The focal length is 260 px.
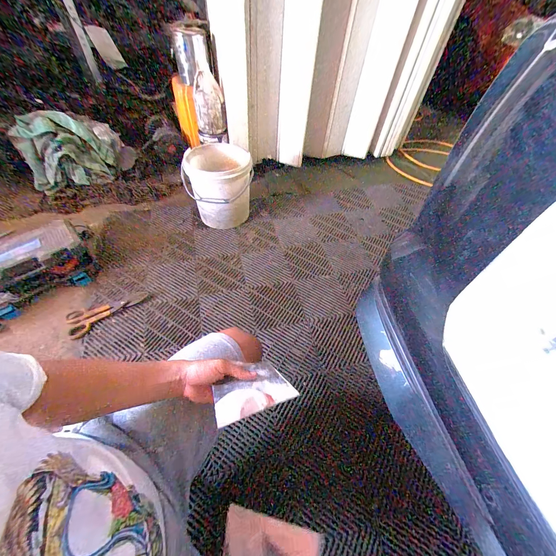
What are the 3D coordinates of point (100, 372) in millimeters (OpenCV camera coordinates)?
(-284, 151, 420)

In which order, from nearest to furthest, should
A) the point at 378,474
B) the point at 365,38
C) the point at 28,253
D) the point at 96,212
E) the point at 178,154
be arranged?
1. the point at 378,474
2. the point at 28,253
3. the point at 365,38
4. the point at 96,212
5. the point at 178,154

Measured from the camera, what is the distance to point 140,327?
38.21 inches

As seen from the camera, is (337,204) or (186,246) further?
(337,204)

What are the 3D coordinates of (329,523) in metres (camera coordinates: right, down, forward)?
(0.134, 0.644, 0.689)

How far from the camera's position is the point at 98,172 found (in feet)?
4.362

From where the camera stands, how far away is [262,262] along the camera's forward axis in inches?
47.17

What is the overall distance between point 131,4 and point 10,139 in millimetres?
808

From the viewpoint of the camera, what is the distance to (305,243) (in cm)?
128.8

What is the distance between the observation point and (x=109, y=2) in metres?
1.176

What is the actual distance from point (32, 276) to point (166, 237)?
502 mm

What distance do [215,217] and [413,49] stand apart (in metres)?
1.229

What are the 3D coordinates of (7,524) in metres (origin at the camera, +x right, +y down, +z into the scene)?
(-0.209, 0.190, 0.203)

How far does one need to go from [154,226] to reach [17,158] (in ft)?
2.305

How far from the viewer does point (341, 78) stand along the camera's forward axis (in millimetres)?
1301

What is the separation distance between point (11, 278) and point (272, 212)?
1.100 metres

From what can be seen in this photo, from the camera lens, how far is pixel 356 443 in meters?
0.799

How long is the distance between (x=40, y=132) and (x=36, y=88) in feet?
0.871

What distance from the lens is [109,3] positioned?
46.10 inches

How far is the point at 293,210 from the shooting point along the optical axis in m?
1.426

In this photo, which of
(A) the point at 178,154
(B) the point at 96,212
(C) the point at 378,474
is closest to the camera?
(C) the point at 378,474

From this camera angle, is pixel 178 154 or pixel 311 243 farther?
pixel 178 154

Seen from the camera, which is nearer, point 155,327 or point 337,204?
point 155,327
